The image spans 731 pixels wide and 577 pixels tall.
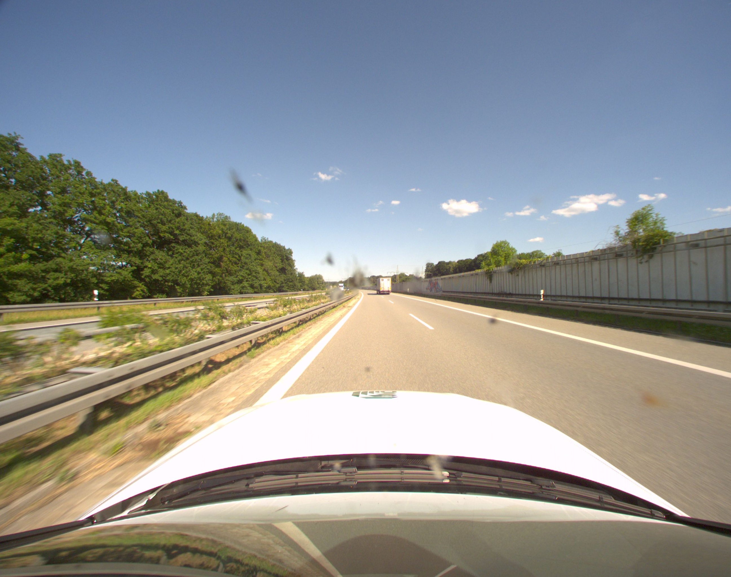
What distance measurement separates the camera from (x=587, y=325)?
32.2 feet

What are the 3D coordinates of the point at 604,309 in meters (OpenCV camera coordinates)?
(8.85, 0.85, 10.34)

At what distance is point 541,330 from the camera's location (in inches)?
360

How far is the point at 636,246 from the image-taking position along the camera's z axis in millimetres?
10891

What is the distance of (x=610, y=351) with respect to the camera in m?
6.12

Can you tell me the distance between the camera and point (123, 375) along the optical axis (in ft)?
9.55

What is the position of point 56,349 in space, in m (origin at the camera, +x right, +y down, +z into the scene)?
(-3.62, 0.72, 3.15)

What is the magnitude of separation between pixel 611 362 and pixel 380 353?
454cm

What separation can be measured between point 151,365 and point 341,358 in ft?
11.2

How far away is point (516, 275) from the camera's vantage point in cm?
2038

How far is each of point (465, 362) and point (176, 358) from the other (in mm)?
4936

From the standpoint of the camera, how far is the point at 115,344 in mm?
3864

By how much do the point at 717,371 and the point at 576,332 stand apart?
3.77 m

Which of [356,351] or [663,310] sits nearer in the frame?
[356,351]

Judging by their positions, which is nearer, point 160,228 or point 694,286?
point 694,286

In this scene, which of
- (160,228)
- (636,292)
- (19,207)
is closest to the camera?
(636,292)

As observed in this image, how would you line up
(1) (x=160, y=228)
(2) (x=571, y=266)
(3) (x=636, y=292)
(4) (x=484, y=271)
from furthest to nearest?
(1) (x=160, y=228)
(4) (x=484, y=271)
(2) (x=571, y=266)
(3) (x=636, y=292)

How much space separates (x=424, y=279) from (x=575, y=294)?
132ft

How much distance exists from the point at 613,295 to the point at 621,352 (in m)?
8.31

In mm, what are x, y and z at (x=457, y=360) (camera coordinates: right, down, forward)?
(1796, 1514, 5666)

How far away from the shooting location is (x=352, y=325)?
11298 millimetres

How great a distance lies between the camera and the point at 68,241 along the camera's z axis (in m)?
34.6
